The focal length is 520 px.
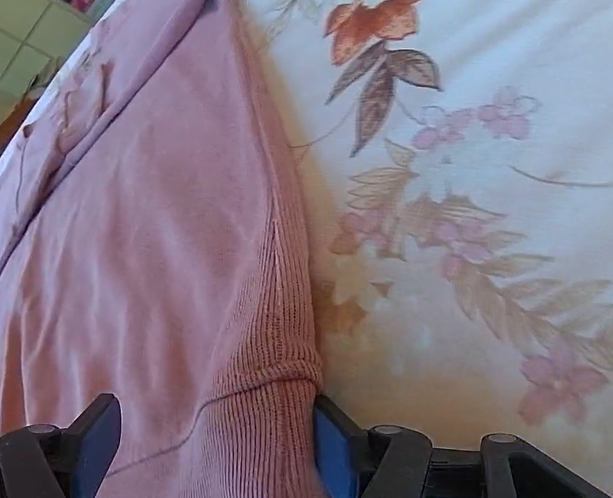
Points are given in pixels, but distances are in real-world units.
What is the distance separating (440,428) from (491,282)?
0.042m

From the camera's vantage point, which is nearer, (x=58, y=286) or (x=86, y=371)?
(x=86, y=371)

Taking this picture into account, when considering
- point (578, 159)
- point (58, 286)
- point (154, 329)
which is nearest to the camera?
point (578, 159)

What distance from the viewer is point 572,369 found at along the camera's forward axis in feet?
0.386

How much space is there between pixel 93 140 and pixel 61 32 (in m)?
2.421

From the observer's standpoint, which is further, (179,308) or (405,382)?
(179,308)

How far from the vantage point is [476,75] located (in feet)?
0.550

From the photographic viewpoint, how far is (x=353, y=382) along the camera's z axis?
6.16 inches

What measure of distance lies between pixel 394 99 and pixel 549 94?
6.2 cm

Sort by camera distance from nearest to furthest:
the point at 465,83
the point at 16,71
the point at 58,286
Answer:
the point at 465,83 < the point at 58,286 < the point at 16,71

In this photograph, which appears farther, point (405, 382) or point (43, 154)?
point (43, 154)

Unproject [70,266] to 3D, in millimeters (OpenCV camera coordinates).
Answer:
(-157, 11, 327)

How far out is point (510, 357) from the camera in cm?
12.8

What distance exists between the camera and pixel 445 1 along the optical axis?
0.191 metres

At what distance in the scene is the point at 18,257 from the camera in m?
0.436

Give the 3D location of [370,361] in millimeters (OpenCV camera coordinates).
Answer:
(20, 33, 155)

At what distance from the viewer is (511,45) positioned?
6.37 inches

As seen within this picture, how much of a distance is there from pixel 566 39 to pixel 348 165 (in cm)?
9.3

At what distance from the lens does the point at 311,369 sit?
6.29 inches

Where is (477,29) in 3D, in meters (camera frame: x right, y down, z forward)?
(0.065, -0.080, 0.174)

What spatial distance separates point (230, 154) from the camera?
0.802ft

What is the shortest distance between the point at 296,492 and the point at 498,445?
0.228 feet

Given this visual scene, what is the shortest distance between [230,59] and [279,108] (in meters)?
0.068
